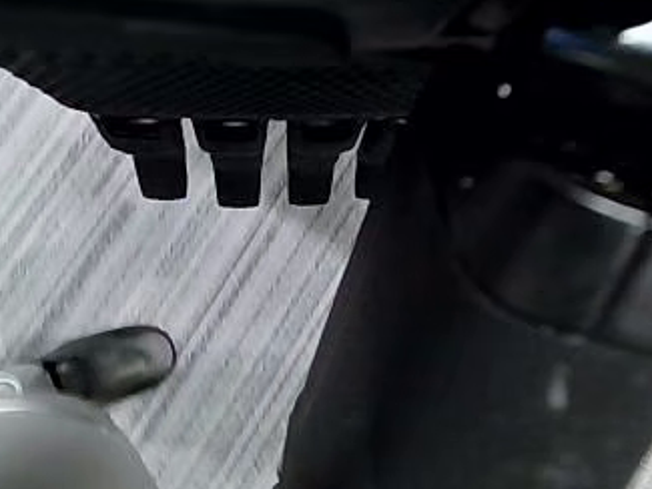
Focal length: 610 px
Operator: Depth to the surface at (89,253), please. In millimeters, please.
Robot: 605 millimeters
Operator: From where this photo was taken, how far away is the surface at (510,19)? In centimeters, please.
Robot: 5.4 centimeters
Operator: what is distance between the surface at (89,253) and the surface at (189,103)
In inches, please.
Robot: 22.4 inches
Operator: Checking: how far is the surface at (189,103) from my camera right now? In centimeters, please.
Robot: 8.2 centimeters
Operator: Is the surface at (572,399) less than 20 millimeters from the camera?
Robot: No
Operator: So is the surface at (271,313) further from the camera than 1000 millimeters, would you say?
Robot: No
